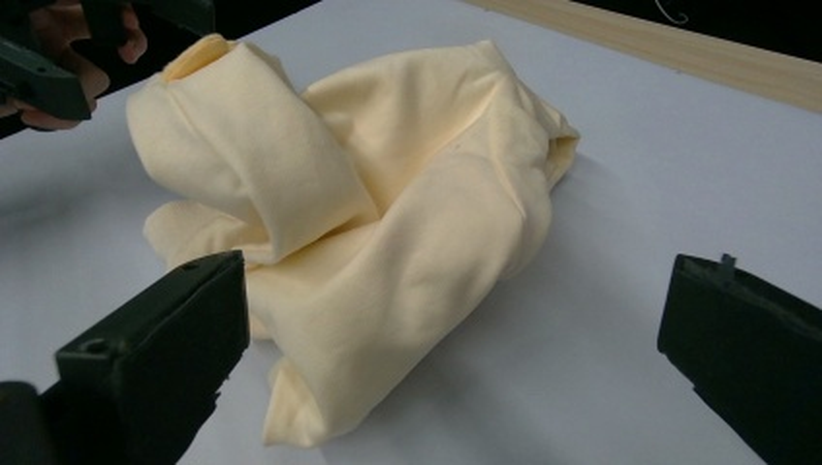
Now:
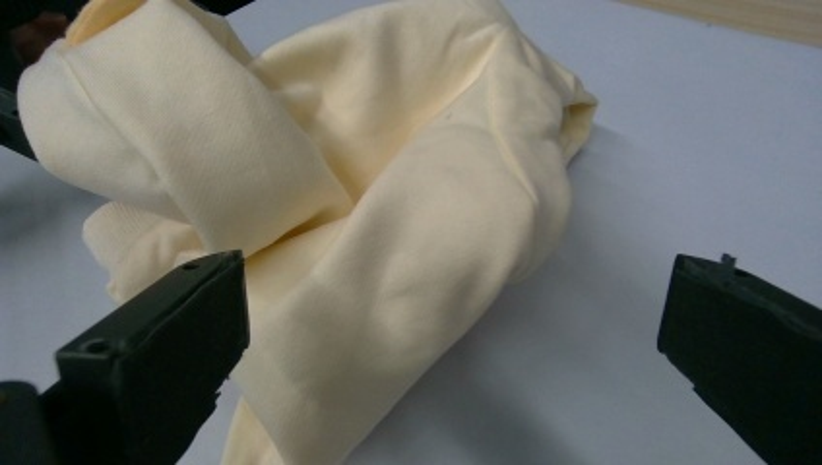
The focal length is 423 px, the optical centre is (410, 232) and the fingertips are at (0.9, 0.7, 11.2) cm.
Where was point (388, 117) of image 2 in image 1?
[408, 143]
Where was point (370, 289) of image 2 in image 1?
[395, 278]
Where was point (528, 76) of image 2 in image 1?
[521, 116]
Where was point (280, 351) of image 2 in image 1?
[324, 323]
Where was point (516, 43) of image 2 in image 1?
[513, 88]
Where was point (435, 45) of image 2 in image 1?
[447, 87]
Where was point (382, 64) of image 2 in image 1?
[405, 101]
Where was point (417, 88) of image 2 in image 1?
[432, 121]
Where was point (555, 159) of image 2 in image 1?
[541, 184]
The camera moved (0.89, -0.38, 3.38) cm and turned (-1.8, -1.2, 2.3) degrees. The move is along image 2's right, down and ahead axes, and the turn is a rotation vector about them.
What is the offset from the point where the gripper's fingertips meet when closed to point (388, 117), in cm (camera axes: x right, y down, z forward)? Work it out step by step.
In image 1: (408, 143)
Lens distortion: small
Without the rotation = (408, 143) rotated by (1.8, 1.2, -2.3) degrees = (413, 129)
Shift in x = 413 - 388 = 25 px
Pixels from centre = 413 - 410 = 3 px
Depth = (focal length · move right - pixels from centre · move ahead) / shift = (423 · 0.89 - 3 · 3.38) / 25 = (376.47 - 10.14) / 25 = 366.33 / 25 = 14.7 cm
Right of the camera = (x - centre x) · depth / focal length = (388 - 410) · 14.7 / 423 = -0.8 cm
Down from the camera = (y - centre y) · depth / focal length = (117 - 232) · 14.7 / 423 = -4.0 cm
Offset = (right, down, depth) - fingertips = (-0.8, -4.0, 14.7) - (0.9, 0.7, 11.2) = (-1.7, -4.7, 3.5) cm
Between the fingers? no
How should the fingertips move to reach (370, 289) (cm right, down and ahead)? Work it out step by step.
In image 1: (395, 278)
Lens distortion: small
Without the rotation = (395, 278) rotated by (1.8, 1.2, -2.3) degrees = (405, 265)
Shift in x = 405 - 370 = 35 px
Pixels from centre = 405 - 410 = -5 px
Depth = (focal length · move right - pixels from centre · move ahead) / shift = (423 · 0.89 - (-5) · 3.38) / 35 = (376.47 - (-16.9)) / 35 = 393.37 / 35 = 11.2 cm
Right of the camera = (x - centre x) · depth / focal length = (370 - 410) · 11.2 / 423 = -1.1 cm
Down from the camera = (y - centre y) · depth / focal length = (289 - 232) · 11.2 / 423 = 1.5 cm
Offset = (right, down, depth) - fingertips = (-1.1, 1.5, 11.2) - (0.9, 0.7, 11.2) = (-2.0, 0.8, 0.0) cm
Between the fingers? yes
